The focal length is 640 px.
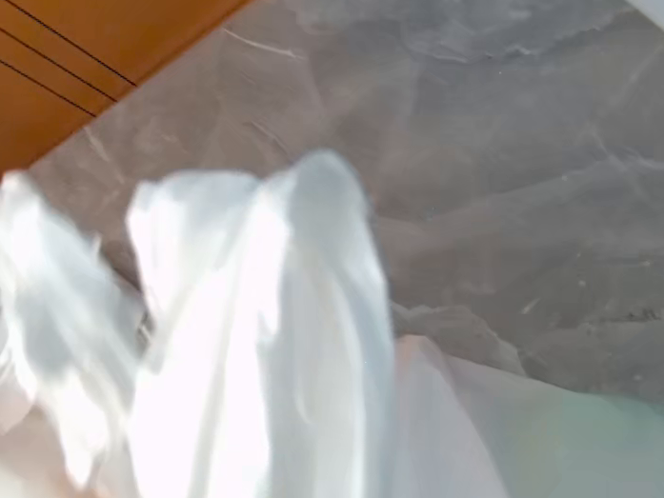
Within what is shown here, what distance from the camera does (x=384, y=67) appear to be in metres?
0.454

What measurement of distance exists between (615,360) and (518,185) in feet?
0.346

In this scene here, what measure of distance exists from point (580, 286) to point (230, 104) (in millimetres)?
333

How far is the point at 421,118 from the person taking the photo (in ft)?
1.383

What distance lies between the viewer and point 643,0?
24.1 centimetres

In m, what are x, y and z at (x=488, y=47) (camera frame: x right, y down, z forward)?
(0.093, -0.113, 0.407)

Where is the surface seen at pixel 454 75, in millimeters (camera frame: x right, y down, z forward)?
(75, -100, 417)

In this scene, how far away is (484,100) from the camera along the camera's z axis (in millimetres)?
397

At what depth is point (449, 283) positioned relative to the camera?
37.2 cm

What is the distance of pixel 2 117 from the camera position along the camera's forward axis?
2.343 feet

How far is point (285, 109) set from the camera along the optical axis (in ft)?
1.653

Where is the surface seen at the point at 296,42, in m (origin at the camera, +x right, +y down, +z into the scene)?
(-0.030, -0.151, 0.520)

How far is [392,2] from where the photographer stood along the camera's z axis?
470 mm

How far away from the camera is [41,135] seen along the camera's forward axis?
746mm
